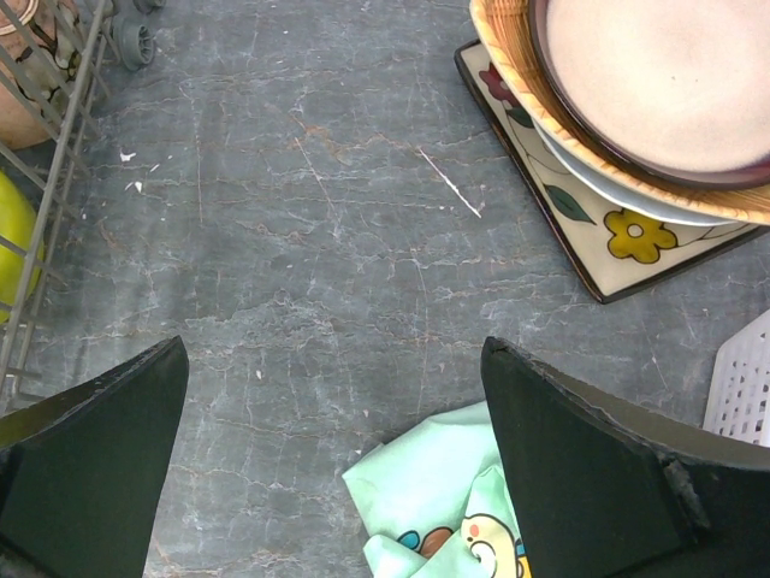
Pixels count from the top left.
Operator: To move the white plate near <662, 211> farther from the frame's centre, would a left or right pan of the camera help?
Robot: left
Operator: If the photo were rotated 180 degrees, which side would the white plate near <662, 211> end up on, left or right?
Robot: left
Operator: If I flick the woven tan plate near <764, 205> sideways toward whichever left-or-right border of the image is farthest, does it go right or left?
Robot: left
